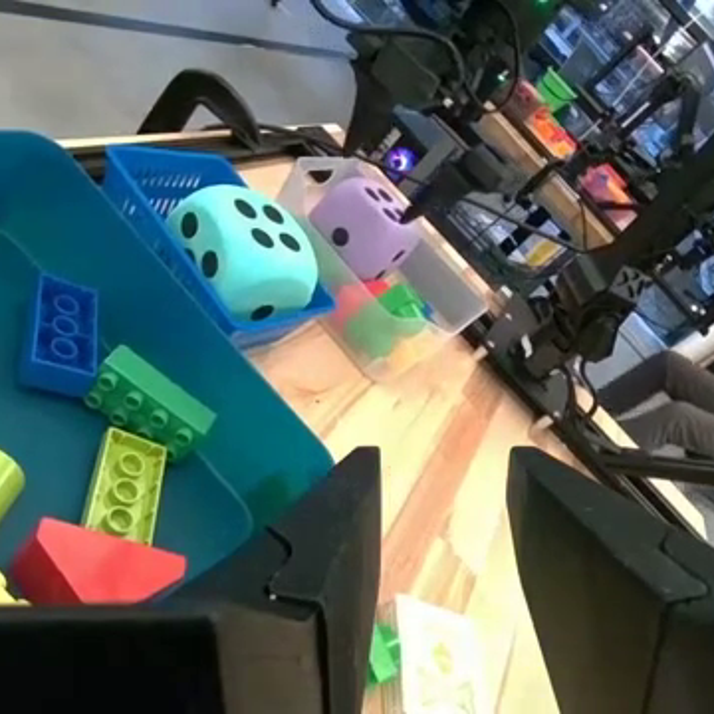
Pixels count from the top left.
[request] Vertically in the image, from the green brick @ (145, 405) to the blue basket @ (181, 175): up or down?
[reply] up
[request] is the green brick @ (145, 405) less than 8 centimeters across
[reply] yes
